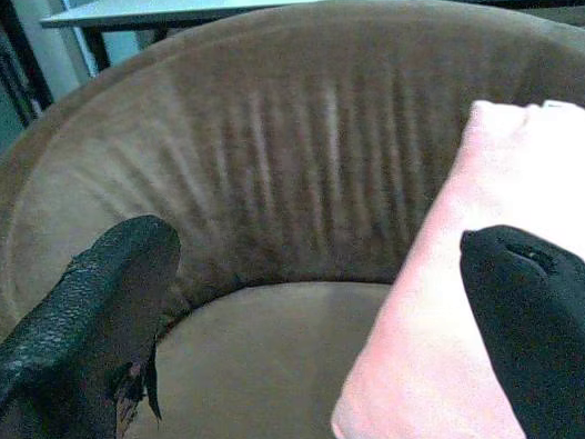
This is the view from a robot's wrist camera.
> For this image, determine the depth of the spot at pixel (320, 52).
59 cm
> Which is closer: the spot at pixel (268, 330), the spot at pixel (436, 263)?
The spot at pixel (436, 263)
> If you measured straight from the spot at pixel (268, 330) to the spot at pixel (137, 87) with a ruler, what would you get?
37 cm
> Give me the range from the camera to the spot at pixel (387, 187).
60 cm
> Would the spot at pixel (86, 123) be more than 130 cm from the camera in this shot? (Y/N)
N
